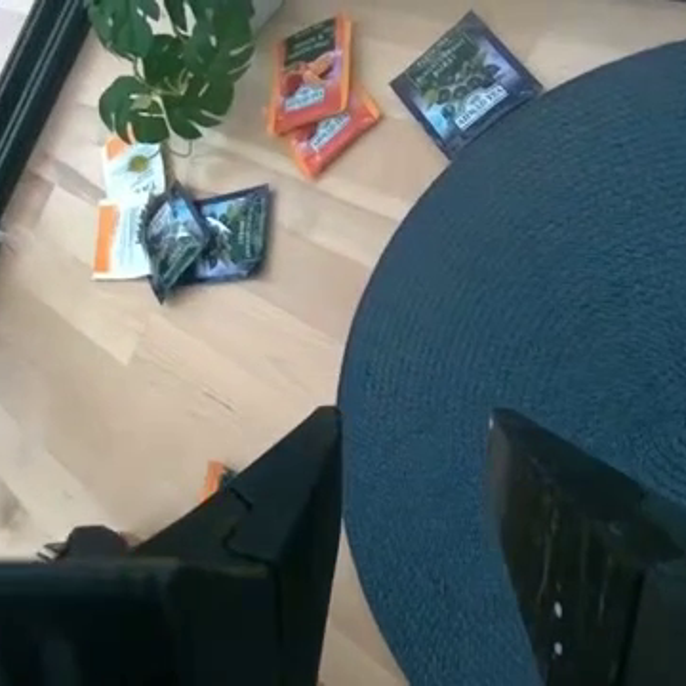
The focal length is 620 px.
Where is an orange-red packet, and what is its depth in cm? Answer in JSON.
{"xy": [311, 88], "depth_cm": 41.4}
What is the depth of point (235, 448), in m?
0.397
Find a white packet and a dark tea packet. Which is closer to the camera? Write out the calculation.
White packet: at (121, 256), depth ≈ 48.6 cm
Dark tea packet: at (235, 212), depth ≈ 43.3 cm
Depths: 43.3 < 48.6
Closer: dark tea packet
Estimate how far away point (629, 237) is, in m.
0.304
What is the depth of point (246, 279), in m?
0.421
